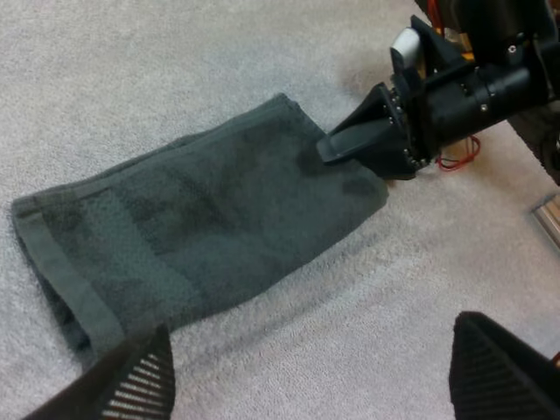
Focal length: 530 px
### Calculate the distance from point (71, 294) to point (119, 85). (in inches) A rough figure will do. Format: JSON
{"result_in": 7}

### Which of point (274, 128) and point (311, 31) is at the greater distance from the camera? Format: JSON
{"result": "point (311, 31)"}

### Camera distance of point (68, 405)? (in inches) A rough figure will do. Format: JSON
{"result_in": 3}

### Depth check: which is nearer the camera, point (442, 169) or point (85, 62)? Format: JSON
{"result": "point (85, 62)"}

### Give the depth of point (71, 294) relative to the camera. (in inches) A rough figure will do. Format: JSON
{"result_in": 13}

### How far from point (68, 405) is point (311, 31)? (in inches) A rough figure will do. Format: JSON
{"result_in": 22}

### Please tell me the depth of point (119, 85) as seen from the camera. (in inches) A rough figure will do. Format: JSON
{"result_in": 17}

